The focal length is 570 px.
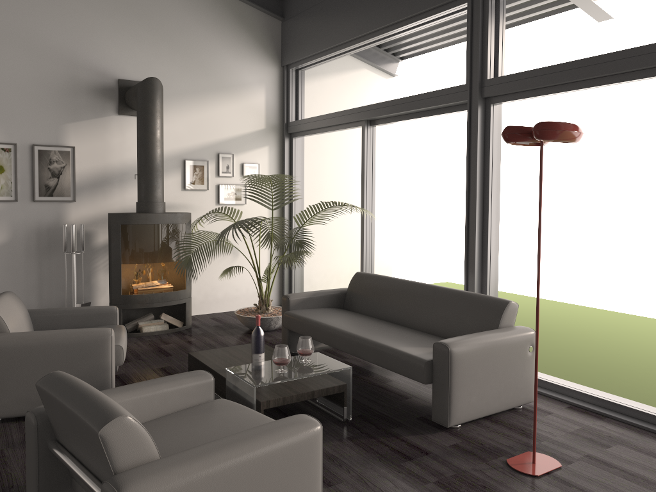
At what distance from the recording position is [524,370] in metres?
3.77

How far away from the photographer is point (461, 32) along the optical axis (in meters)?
7.07

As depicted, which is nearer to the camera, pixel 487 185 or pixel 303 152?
pixel 487 185

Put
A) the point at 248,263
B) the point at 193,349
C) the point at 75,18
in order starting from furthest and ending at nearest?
the point at 248,263 > the point at 75,18 > the point at 193,349

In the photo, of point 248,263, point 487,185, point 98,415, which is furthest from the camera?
point 248,263

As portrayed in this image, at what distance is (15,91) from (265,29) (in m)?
2.97

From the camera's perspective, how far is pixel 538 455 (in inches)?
122

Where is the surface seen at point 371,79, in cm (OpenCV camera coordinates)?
(61, -205, 803)

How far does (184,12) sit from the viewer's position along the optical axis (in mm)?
6517

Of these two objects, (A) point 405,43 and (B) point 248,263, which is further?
(A) point 405,43

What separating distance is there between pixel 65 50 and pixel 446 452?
5.29m

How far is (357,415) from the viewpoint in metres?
3.68

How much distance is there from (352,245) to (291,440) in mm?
5885

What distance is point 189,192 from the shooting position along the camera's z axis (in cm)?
664

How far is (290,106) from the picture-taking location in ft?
23.5

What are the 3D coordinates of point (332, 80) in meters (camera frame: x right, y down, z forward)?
(0.06, -1.94, 7.66)

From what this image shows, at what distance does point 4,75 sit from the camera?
5567 mm

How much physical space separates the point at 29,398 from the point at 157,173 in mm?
2764

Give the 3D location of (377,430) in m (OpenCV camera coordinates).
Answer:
(0.30, 1.25, 3.45)

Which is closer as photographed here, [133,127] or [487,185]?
[487,185]

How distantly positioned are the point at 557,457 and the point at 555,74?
2.52 meters

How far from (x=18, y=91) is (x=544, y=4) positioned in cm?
549

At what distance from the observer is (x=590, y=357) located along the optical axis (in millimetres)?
5079
